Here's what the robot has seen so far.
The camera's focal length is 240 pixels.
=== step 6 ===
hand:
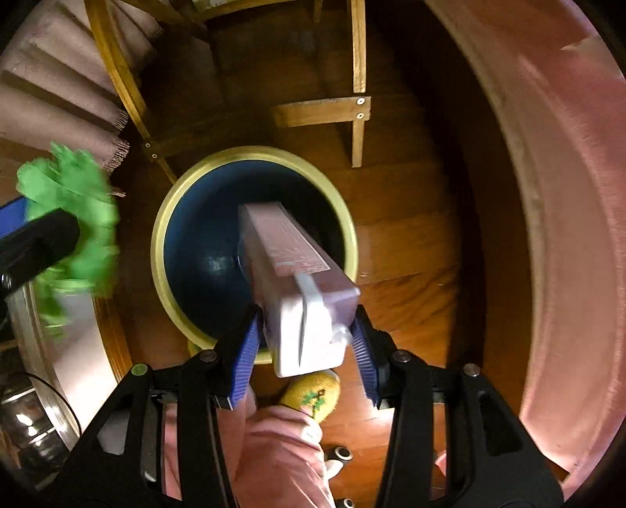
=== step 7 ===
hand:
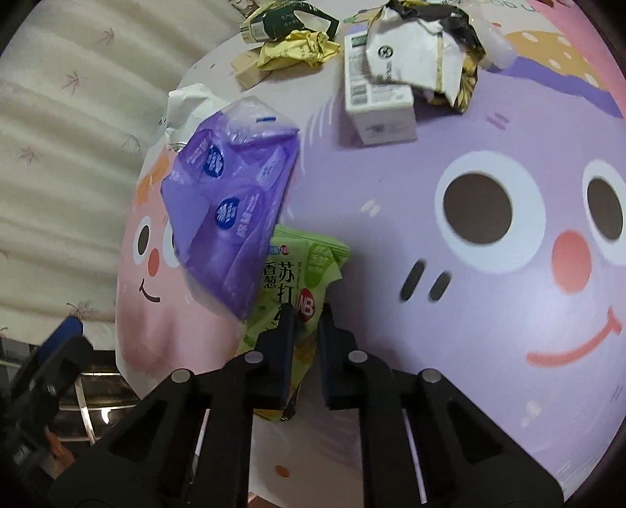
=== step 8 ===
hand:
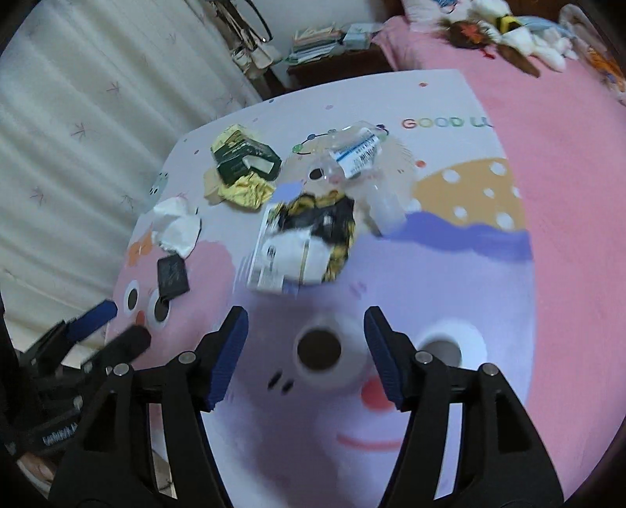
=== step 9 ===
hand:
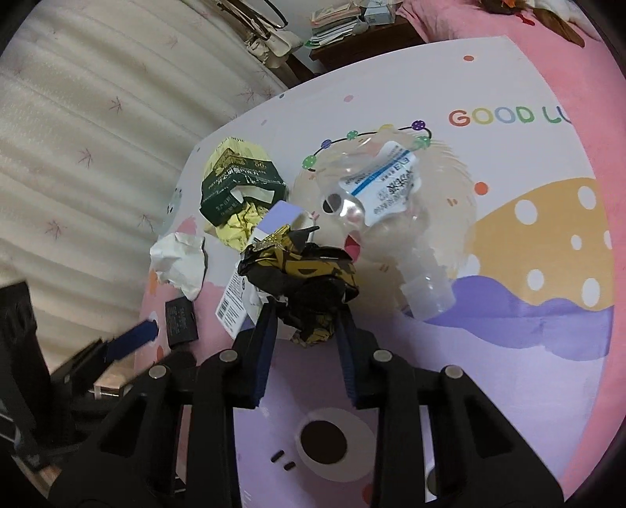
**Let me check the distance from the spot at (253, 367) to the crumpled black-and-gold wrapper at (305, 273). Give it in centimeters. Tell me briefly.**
Approximately 4.8 cm.

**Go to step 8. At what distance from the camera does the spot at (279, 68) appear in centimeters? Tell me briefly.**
Approximately 107.5 cm.

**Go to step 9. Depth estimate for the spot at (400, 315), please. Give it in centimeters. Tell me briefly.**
Its depth is about 13.6 cm.

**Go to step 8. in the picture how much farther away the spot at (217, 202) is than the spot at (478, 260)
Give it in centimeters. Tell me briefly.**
15.7 cm farther.

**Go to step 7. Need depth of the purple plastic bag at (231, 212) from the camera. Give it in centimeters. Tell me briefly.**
13.6 cm from the camera.

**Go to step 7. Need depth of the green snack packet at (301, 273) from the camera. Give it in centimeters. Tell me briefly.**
About 11.6 cm from the camera.

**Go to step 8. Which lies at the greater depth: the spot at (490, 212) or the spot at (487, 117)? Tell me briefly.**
I'd go with the spot at (487, 117).

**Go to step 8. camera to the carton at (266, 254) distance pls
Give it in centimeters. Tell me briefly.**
Roughly 19.4 cm.

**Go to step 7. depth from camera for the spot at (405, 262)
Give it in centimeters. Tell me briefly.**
About 11.2 cm.

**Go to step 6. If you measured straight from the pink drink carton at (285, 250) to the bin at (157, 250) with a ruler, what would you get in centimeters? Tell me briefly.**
About 19.3 cm, straight-line.

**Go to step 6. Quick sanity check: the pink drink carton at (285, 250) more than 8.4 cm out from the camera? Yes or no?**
yes

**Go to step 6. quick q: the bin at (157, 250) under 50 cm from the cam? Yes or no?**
yes

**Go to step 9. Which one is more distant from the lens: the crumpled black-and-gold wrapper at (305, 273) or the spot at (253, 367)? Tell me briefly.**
The crumpled black-and-gold wrapper at (305, 273) is further away.

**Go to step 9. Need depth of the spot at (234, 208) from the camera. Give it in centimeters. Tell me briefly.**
Looks like 20.1 cm.

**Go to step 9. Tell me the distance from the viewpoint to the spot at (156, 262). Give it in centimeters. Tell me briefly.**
Estimated at 25.2 cm.

